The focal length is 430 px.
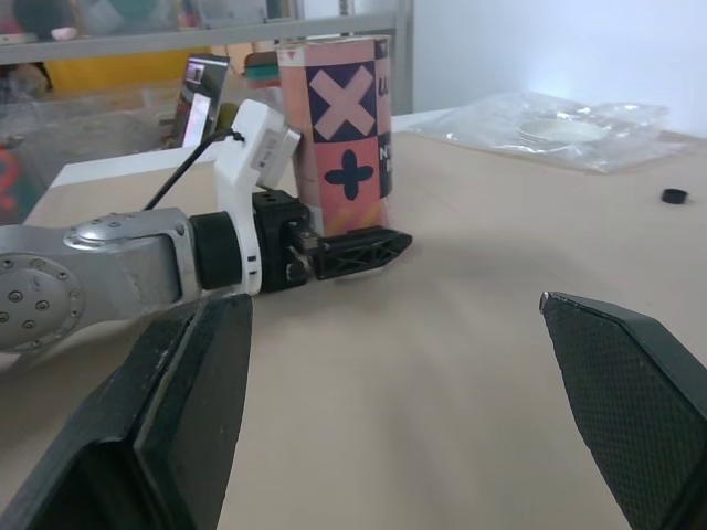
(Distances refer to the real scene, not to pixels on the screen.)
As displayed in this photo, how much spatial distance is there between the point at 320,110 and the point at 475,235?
0.505 feet

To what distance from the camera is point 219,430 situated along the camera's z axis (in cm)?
7.3

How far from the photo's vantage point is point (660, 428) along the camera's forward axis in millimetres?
64

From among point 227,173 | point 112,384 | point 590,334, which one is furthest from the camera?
point 227,173

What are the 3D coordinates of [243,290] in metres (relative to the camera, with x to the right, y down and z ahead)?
(-0.068, 0.013, 0.266)

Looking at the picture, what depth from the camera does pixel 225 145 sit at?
0.862ft

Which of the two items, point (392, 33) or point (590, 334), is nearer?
point (590, 334)

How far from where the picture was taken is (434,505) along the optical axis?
0.494 ft

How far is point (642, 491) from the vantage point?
2.69 inches

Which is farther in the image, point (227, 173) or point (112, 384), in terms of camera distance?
point (227, 173)

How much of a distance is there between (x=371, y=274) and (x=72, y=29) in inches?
39.14

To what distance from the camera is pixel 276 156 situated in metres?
0.251

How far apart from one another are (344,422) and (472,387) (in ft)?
0.199

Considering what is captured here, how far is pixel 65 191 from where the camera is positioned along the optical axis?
1.658ft

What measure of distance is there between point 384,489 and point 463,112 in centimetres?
64.0

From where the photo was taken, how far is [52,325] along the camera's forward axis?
21.7 centimetres

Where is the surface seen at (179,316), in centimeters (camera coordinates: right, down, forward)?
(-3.1, 0.8, 7.6)

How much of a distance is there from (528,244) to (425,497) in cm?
21.5

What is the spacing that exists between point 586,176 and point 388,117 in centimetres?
27.5

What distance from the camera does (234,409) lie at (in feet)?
0.276

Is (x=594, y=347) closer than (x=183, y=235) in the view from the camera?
Yes

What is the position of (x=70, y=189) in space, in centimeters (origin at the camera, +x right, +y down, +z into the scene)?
(-33.5, -9.5, 50.9)

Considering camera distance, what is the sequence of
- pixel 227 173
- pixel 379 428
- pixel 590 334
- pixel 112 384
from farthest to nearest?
pixel 227 173
pixel 379 428
pixel 590 334
pixel 112 384
